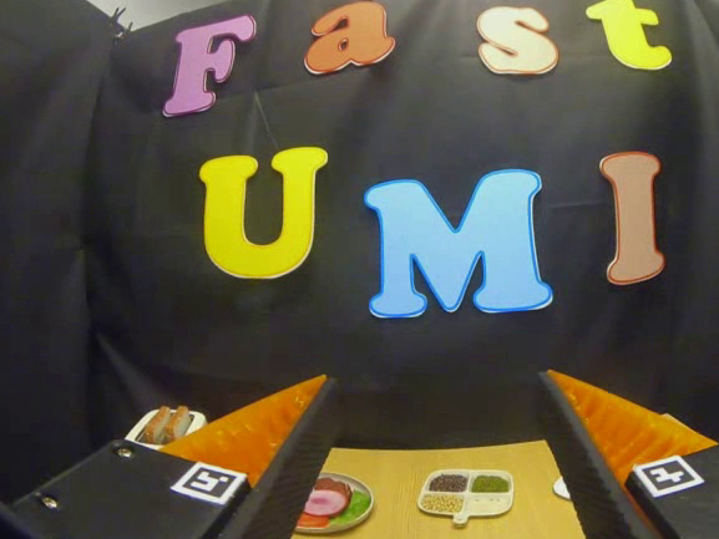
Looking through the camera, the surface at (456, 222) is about 500 millimetres away.
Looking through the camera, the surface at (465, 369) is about 509 millimetres away.
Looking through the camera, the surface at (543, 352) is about 487 millimetres away.
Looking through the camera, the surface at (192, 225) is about 578 millimetres away.
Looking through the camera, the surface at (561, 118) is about 461 millimetres away.
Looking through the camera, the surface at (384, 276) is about 519 millimetres away.
